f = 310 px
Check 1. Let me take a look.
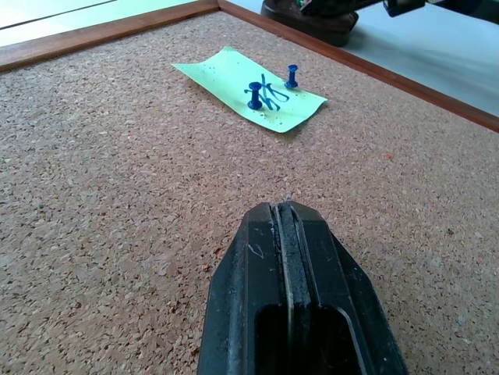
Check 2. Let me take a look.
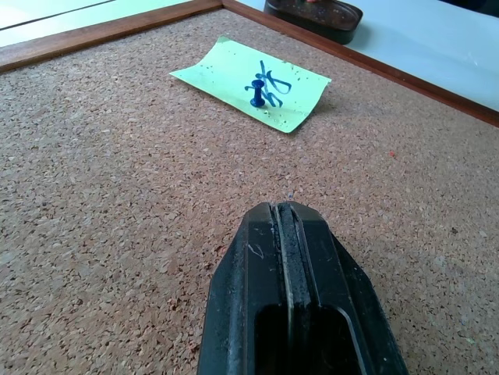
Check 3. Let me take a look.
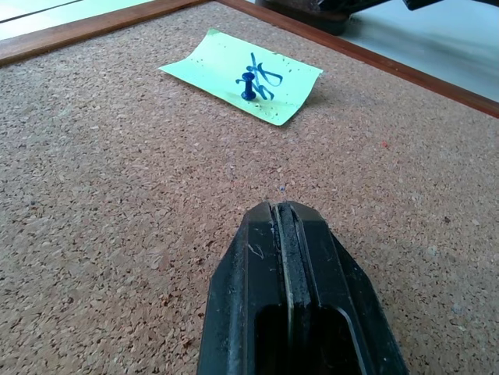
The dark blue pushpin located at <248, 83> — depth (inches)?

6.3 in.

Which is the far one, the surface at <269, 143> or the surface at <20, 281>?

The surface at <269, 143>.

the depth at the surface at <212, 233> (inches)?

4.2 in.

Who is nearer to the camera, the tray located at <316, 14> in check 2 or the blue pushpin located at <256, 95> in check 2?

The blue pushpin.

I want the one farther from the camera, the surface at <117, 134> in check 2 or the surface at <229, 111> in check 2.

The surface at <229, 111> in check 2.

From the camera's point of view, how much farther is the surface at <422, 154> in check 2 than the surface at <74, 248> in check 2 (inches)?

2.7 in.

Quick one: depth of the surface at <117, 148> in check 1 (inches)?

5.0 in.

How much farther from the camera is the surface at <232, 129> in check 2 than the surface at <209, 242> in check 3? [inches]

1.8 in.

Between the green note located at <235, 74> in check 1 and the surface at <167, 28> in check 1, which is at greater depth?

The surface at <167, 28> in check 1.

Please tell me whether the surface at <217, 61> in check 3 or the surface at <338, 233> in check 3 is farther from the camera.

The surface at <217, 61> in check 3.

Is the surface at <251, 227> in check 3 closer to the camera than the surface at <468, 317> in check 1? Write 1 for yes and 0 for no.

1

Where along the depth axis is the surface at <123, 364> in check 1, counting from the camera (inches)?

3.0 in.

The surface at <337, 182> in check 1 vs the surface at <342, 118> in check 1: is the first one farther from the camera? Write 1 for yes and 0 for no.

0

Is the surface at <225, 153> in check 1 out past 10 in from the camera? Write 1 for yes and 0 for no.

0

